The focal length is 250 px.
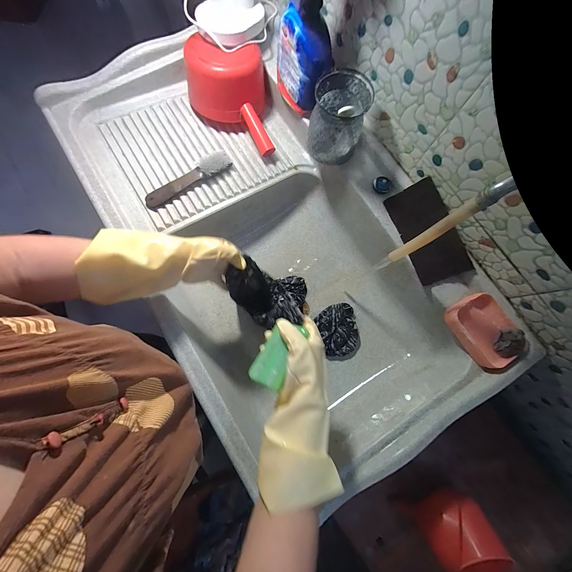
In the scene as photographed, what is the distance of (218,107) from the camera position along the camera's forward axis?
565 mm

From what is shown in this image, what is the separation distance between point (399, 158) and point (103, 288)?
56.8cm

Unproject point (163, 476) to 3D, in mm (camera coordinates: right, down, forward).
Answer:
(-114, 178, 234)

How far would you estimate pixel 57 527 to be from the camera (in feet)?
0.491

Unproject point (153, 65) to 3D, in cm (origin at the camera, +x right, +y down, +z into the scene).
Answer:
(-30.3, -50.6, 57.4)

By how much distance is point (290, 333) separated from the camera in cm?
37.7

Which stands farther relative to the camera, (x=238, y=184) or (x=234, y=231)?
(x=234, y=231)

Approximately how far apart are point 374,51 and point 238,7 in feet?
1.145

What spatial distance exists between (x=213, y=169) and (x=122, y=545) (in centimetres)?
59.1

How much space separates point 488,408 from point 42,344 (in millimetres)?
815

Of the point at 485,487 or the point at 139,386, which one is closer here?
the point at 139,386

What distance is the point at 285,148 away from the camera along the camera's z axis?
623mm

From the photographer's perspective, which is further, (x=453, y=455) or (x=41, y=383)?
(x=453, y=455)

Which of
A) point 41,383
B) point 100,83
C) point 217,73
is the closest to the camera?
point 41,383

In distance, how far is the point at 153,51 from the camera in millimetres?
562

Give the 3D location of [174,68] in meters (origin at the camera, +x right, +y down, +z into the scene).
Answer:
(-0.260, -0.508, 0.586)

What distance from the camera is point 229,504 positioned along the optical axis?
68.0 centimetres

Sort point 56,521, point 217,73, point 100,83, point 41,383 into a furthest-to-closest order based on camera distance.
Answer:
point 100,83
point 217,73
point 41,383
point 56,521

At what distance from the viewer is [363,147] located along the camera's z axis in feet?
1.740

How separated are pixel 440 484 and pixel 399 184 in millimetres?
628

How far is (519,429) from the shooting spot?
1.957ft

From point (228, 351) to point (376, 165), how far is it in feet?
1.734

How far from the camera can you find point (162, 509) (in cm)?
21.9
